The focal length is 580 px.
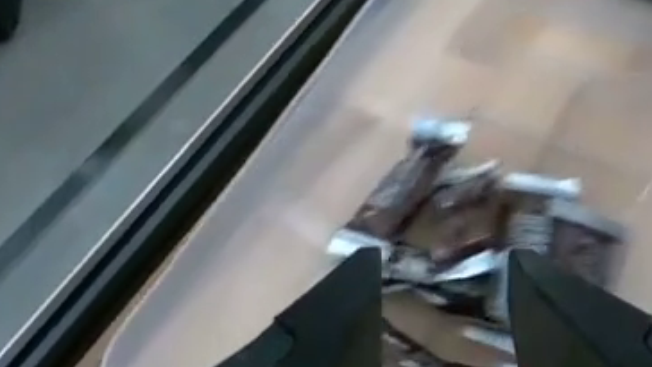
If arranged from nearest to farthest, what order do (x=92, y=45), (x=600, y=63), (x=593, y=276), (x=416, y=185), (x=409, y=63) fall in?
(x=593, y=276) → (x=416, y=185) → (x=600, y=63) → (x=409, y=63) → (x=92, y=45)

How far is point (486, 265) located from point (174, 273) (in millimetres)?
154

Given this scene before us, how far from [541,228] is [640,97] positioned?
91 mm

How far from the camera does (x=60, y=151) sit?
5.423 ft

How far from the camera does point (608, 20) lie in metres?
0.278

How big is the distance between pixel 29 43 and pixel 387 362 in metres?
2.051

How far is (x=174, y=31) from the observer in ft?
5.771

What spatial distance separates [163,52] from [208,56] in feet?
0.494

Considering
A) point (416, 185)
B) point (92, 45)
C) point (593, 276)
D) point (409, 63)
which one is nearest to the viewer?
point (593, 276)

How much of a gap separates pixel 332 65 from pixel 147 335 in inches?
6.53

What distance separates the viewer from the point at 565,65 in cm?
27.4

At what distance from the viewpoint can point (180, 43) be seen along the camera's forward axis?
1723 millimetres

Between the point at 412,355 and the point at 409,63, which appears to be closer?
the point at 412,355

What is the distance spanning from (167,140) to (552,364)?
1.530 m

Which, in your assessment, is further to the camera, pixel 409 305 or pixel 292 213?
pixel 292 213

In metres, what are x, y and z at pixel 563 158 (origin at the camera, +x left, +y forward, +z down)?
(-0.107, 0.250, -0.011)

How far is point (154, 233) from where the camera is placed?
11.26 inches

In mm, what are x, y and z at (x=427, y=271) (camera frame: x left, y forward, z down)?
(-39, 219, 33)

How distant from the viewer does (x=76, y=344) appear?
0.280 m

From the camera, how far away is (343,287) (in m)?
0.086

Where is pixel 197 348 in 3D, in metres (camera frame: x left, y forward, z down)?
(0.055, 0.265, 0.073)

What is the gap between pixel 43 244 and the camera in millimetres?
1500

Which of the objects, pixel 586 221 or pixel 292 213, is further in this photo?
pixel 292 213
